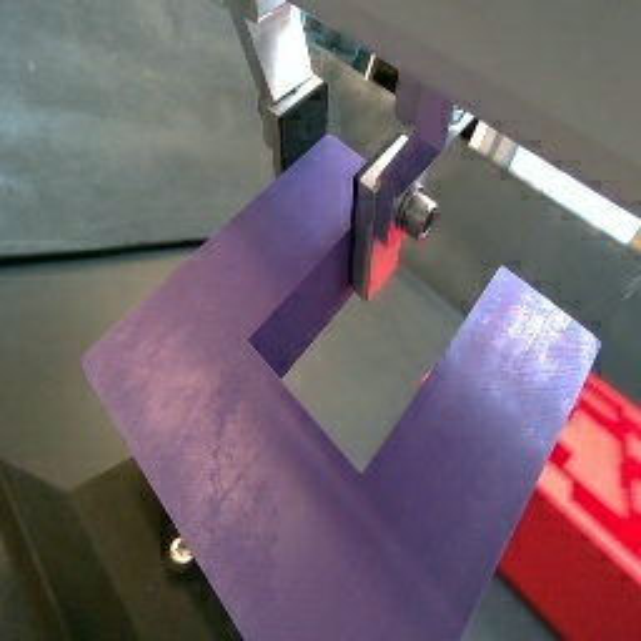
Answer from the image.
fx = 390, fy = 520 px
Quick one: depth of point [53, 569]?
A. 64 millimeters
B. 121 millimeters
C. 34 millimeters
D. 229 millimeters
B. 121 millimeters
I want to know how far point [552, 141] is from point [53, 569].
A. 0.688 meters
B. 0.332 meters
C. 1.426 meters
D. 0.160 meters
D. 0.160 meters
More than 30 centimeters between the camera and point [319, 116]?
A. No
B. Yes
A. No
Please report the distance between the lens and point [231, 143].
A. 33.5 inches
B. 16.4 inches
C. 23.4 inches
B. 16.4 inches
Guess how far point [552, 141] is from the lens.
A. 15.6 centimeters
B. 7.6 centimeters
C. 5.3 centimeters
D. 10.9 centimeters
B. 7.6 centimeters
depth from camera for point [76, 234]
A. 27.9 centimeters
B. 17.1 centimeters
A. 27.9 centimeters
